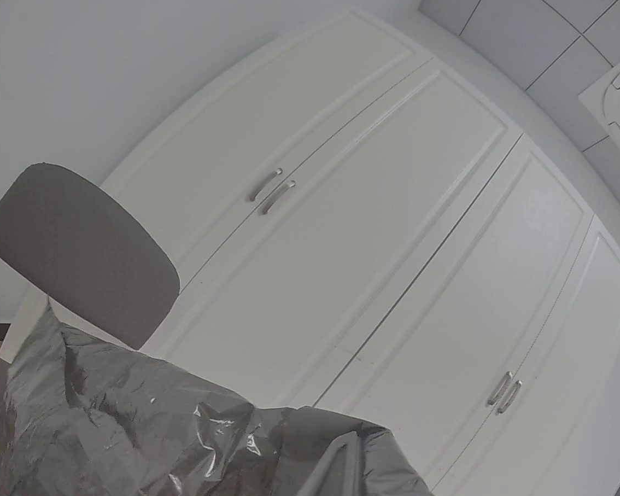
Can you tell how far point (618, 269) is from the camera? Reply in plain English.
Answer: The distance from the camera to point (618, 269) is 654 millimetres.
At what distance from the camera does point (502, 77) appear? Reply in plain English.
Answer: The scene depth at point (502, 77) is 1576 millimetres.
Between point (118, 270) and point (471, 176), what's closest to the camera? Reply in plain English.
Answer: Of point (118, 270) and point (471, 176), the shallower in depth is point (118, 270).
Estimate how far from the lens point (448, 243) is. Reply in plain English.
Answer: Point (448, 243) has a depth from the camera of 667 millimetres.
i need the depth for point (539, 345)
Reply in plain English.
Answer: Point (539, 345) appears at a camera distance of 599 millimetres.
